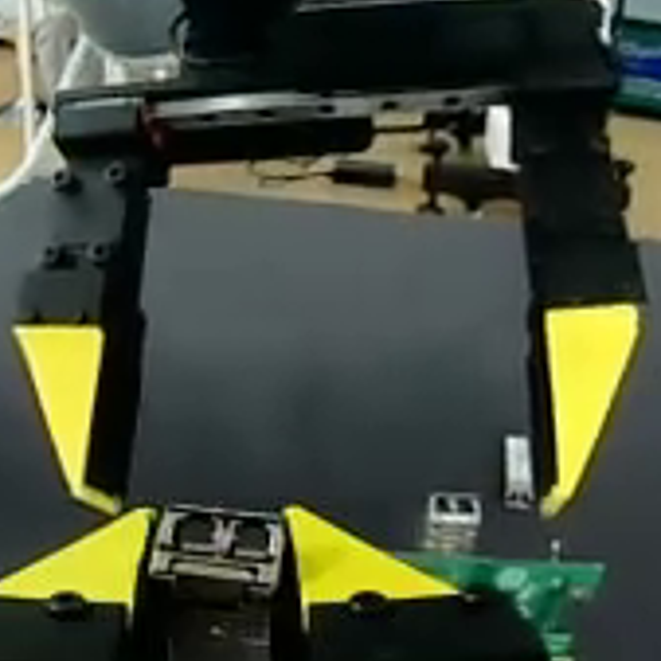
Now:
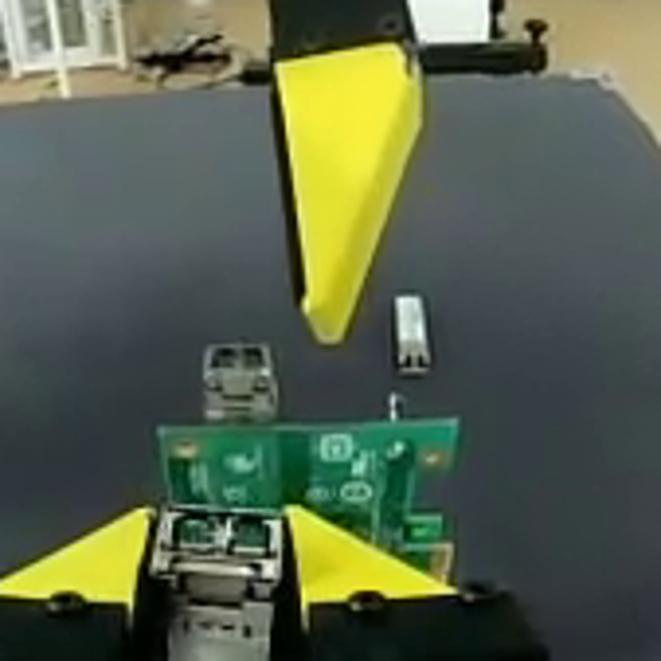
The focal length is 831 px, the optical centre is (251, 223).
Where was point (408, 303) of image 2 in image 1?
[517, 444]
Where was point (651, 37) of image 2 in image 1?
out of view
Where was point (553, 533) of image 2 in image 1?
[618, 658]
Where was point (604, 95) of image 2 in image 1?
out of view
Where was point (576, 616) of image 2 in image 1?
out of view
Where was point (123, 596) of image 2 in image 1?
on the gripper
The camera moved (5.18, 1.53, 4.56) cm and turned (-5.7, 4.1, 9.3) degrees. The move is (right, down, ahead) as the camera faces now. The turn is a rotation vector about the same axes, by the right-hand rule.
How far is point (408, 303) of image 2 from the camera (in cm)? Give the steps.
Match in image 1: (517, 444)
Lens distortion: too large to triangulate
Depth ≈ 42.8 cm
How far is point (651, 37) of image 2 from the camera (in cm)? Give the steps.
Match in image 1: out of view, so can't triangulate
Depth ≈ 279.2 cm
